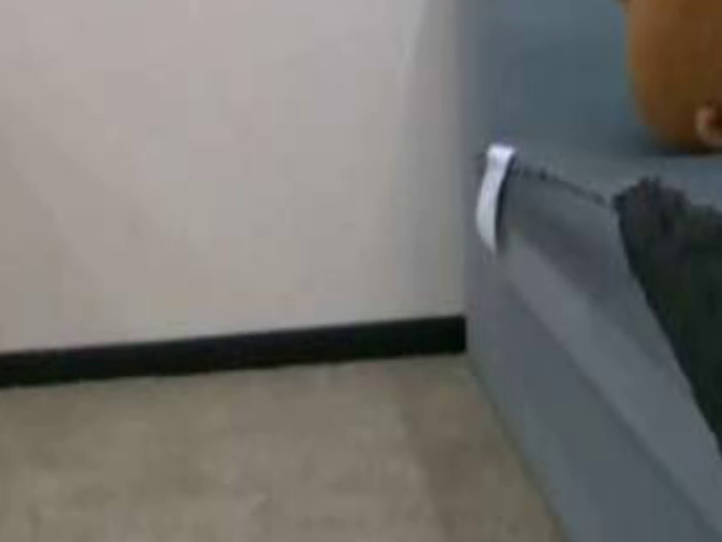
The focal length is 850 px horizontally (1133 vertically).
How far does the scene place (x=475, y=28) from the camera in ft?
4.165

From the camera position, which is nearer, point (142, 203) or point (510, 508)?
point (510, 508)

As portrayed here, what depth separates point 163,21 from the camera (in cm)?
132.4

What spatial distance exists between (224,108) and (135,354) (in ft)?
1.132

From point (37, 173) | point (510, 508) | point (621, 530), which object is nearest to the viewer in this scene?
point (621, 530)

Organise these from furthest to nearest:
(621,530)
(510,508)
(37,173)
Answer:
(37,173)
(510,508)
(621,530)

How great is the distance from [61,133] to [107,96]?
0.291 ft

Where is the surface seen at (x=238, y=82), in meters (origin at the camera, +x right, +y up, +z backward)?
(-0.201, 0.230, -1.358)

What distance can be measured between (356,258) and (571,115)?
38.0cm

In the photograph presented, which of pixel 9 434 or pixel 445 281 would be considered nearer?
pixel 9 434

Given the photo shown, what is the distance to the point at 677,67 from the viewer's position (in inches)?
36.76

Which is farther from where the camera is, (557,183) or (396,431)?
(396,431)

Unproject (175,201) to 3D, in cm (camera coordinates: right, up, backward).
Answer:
(-30.7, 8.7, -137.3)

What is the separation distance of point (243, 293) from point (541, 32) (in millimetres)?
552

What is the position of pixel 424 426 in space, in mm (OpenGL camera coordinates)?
(83, -163, -1256)

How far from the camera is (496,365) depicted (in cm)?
122.2

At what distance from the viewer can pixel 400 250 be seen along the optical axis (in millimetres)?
1440

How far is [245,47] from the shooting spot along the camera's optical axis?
53.15 inches

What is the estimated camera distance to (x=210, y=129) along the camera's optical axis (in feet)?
4.474

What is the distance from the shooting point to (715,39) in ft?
2.973

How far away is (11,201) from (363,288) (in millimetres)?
597

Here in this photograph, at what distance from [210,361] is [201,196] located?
0.694 ft

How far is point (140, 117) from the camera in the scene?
52.88 inches
